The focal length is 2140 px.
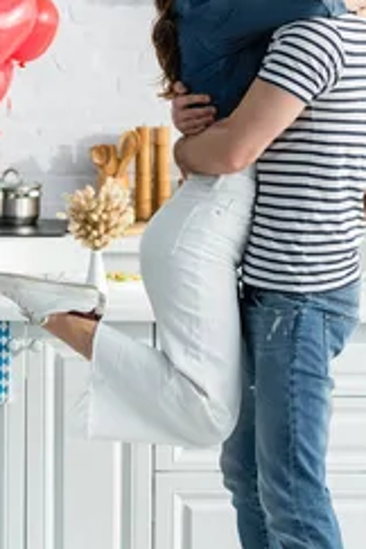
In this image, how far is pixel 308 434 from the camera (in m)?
3.89

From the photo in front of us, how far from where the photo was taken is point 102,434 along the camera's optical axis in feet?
13.2

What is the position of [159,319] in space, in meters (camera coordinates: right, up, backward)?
(-0.04, -0.08, -3.96)

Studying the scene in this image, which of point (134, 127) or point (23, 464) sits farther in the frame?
point (134, 127)

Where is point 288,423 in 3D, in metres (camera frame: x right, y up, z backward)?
(0.19, -0.27, -3.88)

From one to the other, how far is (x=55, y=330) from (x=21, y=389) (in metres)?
0.46

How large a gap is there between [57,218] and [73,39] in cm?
54

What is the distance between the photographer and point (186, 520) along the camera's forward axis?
15.0ft

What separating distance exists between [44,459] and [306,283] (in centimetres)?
93

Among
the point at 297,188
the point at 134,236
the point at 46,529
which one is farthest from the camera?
the point at 134,236

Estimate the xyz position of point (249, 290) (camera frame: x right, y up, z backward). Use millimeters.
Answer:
(123, -29, -3942)

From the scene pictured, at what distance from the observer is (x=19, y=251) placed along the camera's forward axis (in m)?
4.91

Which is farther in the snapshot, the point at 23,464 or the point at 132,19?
the point at 132,19

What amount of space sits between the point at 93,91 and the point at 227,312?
2.62 m

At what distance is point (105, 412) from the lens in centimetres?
401

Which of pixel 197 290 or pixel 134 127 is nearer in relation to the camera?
pixel 197 290

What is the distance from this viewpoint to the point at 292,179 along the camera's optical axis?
386 cm

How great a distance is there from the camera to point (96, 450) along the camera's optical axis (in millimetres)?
4557

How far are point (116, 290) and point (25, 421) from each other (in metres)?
0.41

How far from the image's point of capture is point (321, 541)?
12.8 ft

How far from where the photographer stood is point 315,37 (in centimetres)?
378

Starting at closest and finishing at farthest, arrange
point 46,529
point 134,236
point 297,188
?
1. point 297,188
2. point 46,529
3. point 134,236

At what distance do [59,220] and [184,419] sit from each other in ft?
8.04
